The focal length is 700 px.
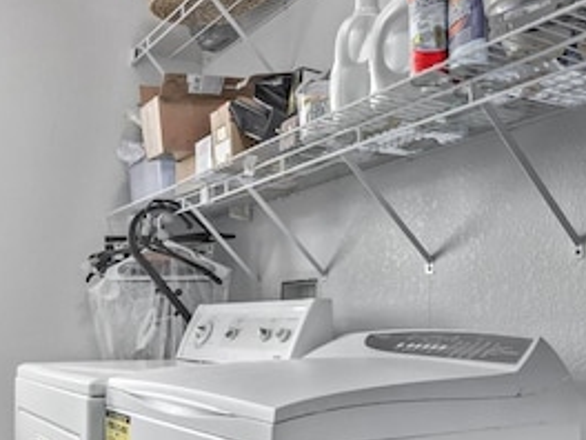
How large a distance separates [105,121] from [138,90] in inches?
7.9

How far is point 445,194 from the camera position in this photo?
1.74 meters

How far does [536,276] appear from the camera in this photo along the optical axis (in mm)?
1501

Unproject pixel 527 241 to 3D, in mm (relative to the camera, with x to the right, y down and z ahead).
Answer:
(500, 51, 1531)

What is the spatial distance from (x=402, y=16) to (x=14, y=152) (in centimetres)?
179

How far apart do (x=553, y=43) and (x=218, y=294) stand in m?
1.62

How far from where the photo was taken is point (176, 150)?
2.38 meters

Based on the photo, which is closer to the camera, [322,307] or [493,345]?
[493,345]

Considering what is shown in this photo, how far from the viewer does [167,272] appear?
249cm

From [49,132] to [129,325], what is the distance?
33.6 inches

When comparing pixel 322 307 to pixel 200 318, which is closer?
pixel 322 307

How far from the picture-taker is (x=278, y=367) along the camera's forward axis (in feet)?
4.49

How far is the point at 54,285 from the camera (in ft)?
8.76

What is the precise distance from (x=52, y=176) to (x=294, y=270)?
1111mm

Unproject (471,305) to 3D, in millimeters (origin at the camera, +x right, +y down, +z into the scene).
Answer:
(411, 202, 1627)

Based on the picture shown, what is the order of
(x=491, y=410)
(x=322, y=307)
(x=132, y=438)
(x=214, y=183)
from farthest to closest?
(x=214, y=183) → (x=322, y=307) → (x=132, y=438) → (x=491, y=410)

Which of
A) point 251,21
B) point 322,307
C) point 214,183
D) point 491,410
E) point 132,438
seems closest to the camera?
point 491,410

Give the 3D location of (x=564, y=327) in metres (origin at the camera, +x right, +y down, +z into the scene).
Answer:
(0.55, 0.22, 1.42)

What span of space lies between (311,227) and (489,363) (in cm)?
102

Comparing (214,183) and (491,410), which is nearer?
(491,410)

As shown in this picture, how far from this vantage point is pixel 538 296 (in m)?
1.49

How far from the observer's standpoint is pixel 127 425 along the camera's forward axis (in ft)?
4.47

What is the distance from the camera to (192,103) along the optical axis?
7.91ft
